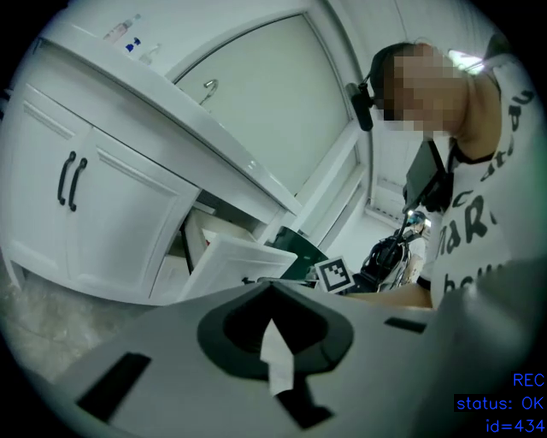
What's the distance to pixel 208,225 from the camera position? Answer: I'd estimate 412 mm.
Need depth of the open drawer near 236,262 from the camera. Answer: 232 mm.
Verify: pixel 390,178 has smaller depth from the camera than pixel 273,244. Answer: no
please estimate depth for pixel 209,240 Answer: About 380 mm from the camera.
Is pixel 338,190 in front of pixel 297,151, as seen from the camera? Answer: no
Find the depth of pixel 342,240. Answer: Roughly 3378 mm.
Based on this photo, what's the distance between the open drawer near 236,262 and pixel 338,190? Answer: The distance is about 2396 mm.
